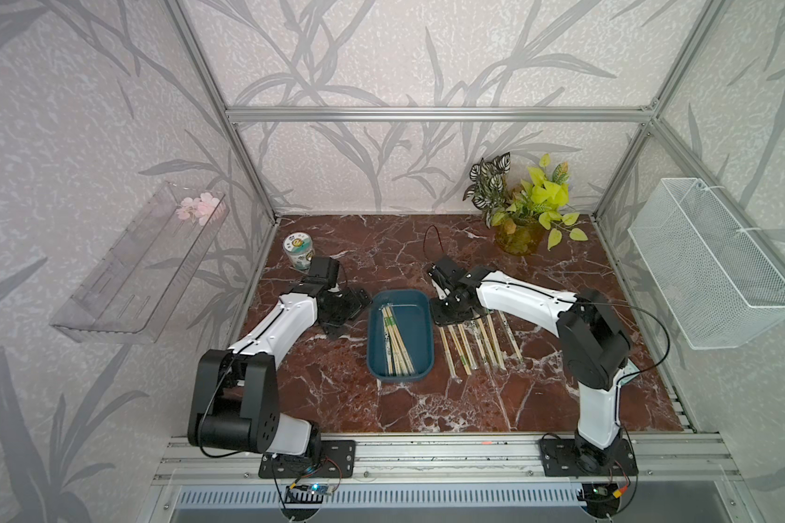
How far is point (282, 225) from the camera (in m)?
1.208
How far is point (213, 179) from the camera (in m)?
0.940
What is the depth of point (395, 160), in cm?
110.6
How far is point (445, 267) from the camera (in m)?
0.747
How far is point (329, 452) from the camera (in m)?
0.751
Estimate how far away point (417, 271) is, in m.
1.082
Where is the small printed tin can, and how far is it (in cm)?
(297, 246), 103.2 cm
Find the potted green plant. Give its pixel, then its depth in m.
(517, 215), 0.980 m
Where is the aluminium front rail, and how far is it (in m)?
(681, 459), 0.768 m
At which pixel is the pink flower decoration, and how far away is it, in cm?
(205, 207), 77.2 cm
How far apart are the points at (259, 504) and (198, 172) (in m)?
0.777
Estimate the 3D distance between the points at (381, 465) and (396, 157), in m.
0.837
